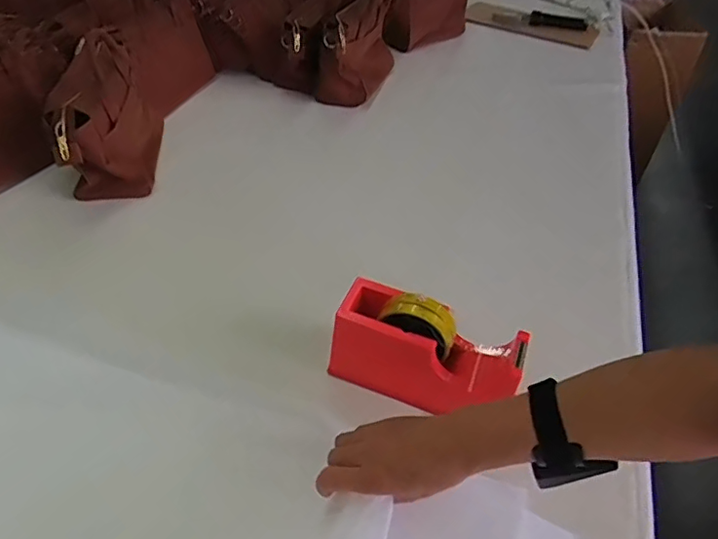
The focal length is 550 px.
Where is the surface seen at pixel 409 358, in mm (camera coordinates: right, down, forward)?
(53, 94, 583)

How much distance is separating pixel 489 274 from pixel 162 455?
825 mm

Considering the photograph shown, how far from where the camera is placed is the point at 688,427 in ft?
1.27

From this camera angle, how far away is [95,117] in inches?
32.04

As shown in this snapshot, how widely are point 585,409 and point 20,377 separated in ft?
1.92

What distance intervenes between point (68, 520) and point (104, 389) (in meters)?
0.14

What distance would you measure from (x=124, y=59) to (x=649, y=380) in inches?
35.10

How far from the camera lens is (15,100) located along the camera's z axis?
0.88m

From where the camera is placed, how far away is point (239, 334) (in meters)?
0.68

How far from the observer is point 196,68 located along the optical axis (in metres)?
1.21

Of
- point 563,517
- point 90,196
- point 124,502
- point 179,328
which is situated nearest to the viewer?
point 563,517

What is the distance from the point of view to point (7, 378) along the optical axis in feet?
1.99

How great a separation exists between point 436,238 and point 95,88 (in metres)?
0.78

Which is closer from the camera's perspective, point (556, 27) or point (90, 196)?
point (90, 196)

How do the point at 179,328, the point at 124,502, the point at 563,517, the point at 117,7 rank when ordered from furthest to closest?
1. the point at 117,7
2. the point at 179,328
3. the point at 124,502
4. the point at 563,517

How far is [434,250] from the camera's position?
4.327 ft

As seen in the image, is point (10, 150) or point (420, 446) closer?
point (420, 446)

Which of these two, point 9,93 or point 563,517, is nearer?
point 563,517

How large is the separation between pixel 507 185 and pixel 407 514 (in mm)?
800

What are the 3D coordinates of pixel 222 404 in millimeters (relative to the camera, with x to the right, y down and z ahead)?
(-157, 156, 631)

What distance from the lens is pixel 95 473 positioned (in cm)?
60.7

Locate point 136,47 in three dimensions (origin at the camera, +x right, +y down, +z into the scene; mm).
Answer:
(-463, -462, 1129)

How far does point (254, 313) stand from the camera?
68.1 centimetres
